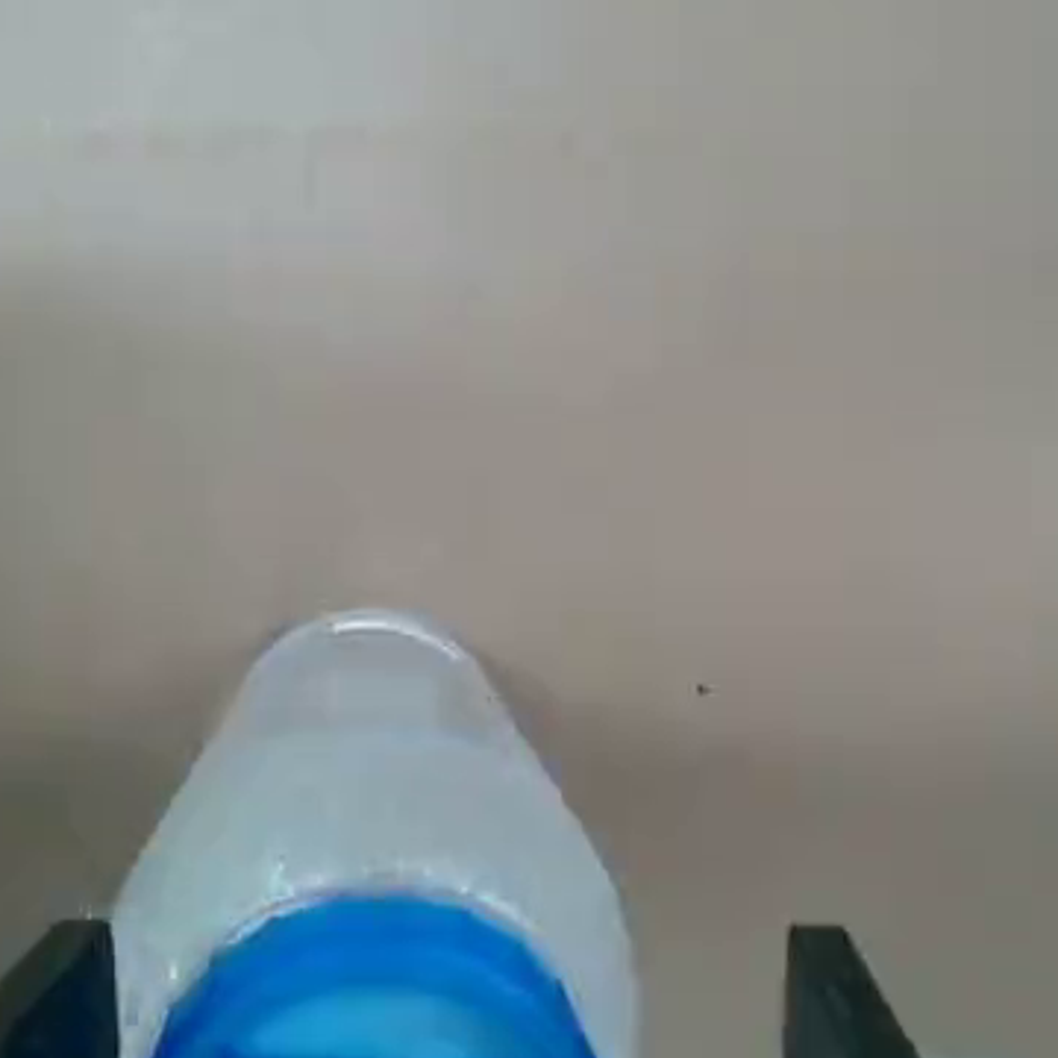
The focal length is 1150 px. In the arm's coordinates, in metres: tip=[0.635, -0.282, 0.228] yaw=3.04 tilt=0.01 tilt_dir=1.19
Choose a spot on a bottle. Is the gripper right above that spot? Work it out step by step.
Bottle: pixel (380, 988)
Spot straight below the gripper: (459, 941)
Offset right in the picture ≈ -0.009 m
Offset up in the picture ≈ 0.001 m
Picture right, in the arm's axes = (cos(yaw), sin(yaw)) = (cos(3.04), sin(3.04)) = (-0.995, 0.101)
Picture up, in the arm's axes = (-sin(yaw), cos(yaw)) = (-0.101, -0.995)
Move = offset right · picture right + offset up · picture up = -0.009 · (-0.995, 0.101) + 0.001 · (-0.101, -0.995) = (0.009, -0.002) m
Target = tip + move = (0.635, -0.282) + (0.009, -0.002) = (0.644, -0.284) m
Length of the move = √(0.009² + (-0.002)²) = 0.009 m
Lined up (within 0.02 m)? 0.009 < 0.02, so yes
